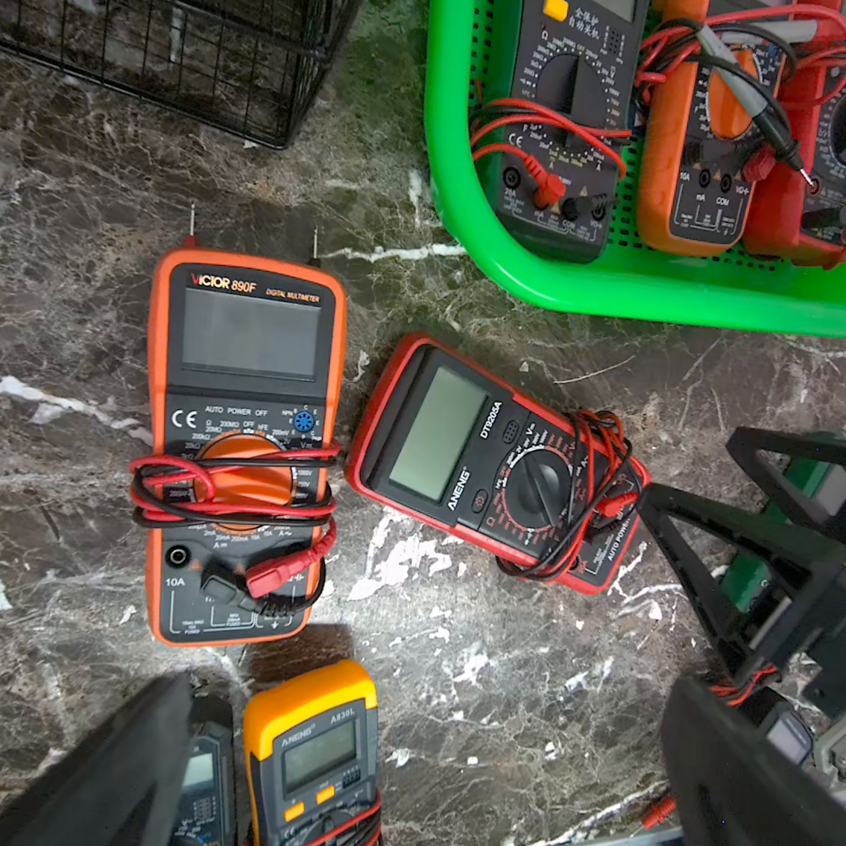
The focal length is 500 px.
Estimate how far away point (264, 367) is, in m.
0.22
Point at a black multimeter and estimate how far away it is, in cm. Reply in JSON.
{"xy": [569, 25], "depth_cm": 25.0}
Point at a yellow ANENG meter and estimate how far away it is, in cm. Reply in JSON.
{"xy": [310, 724], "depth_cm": 25.7}
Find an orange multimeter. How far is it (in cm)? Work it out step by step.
Pixel: (230, 494)
Endpoints: (226, 643), (245, 256)
Apparent size = √((245 − 226)² + (643 − 256)²) = 387 px
Actual size ≈ 16.7 cm
Distance = focal length × actual size ÷ apparent size = 500 × 16.7 ÷ 387 = 21.6 cm
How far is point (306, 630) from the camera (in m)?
0.29
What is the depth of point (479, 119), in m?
0.25
